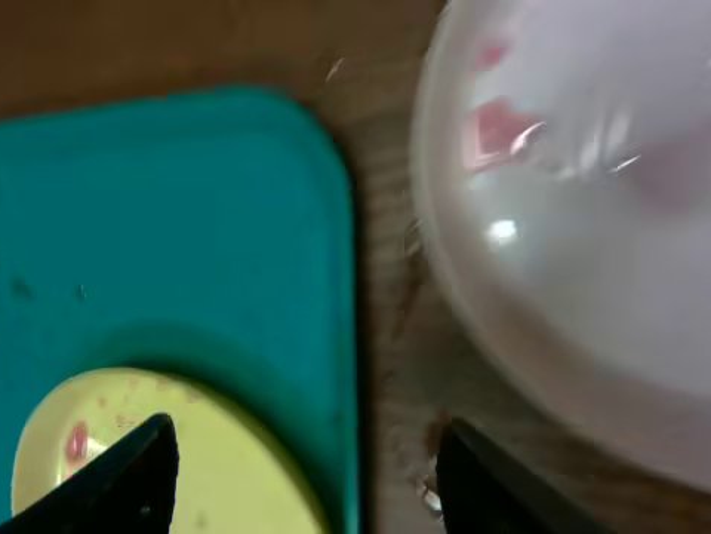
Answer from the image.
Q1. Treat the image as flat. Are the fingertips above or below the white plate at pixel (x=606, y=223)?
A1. In the image, the fingertips are below the white plate at pixel (x=606, y=223).

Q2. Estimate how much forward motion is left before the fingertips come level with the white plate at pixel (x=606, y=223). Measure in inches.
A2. 2.8 in forward.

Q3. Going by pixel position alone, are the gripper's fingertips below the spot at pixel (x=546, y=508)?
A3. Nope.

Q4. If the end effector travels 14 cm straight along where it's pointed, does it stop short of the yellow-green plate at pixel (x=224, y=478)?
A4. Nope

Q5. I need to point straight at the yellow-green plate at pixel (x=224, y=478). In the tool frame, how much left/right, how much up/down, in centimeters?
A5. Move 3.7 cm left and 10.7 cm down.

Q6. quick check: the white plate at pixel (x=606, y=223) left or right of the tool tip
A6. Right!

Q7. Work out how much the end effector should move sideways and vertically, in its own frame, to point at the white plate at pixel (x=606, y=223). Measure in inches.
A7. Go 3.7 in right and 0.8 in up.

